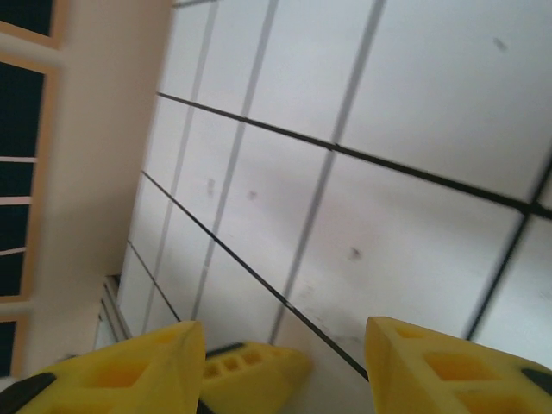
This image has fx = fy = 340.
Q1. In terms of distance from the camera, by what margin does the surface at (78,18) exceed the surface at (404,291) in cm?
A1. Along the optical axis, the surface at (78,18) lies beyond the surface at (404,291) by 24.9 cm.

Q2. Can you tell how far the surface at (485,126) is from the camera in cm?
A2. The surface at (485,126) has a depth from the camera of 13.3 cm.

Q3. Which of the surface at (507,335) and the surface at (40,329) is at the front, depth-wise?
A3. Between the surface at (507,335) and the surface at (40,329), the one closer to the camera is the surface at (507,335).

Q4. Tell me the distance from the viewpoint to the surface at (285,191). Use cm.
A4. The depth of the surface at (285,191) is 22.2 cm.

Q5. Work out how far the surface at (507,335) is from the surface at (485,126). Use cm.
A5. As the crow flies, the surface at (507,335) to the surface at (485,126) is 8.0 cm.

